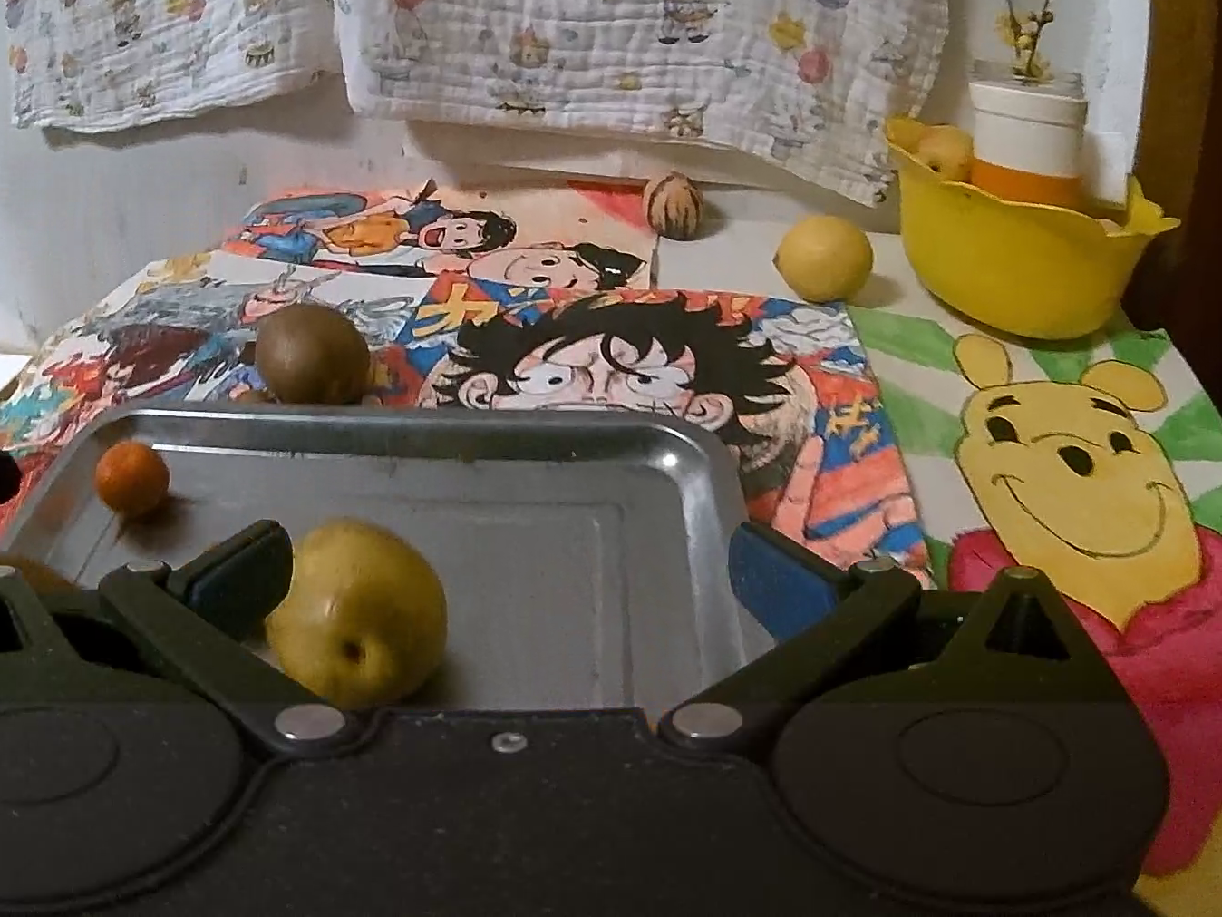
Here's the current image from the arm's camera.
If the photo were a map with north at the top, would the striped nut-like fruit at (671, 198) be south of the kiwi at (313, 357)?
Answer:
No
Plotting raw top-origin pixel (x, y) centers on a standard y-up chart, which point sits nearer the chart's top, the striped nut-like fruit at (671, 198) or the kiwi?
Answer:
The kiwi
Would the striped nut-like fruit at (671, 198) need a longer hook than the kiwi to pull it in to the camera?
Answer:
Yes
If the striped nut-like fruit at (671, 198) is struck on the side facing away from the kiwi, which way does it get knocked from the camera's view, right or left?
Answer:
Left
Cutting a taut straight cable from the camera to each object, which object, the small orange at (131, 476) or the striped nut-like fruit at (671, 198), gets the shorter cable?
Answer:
The small orange
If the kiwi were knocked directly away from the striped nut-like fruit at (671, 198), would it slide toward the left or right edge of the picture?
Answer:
Left
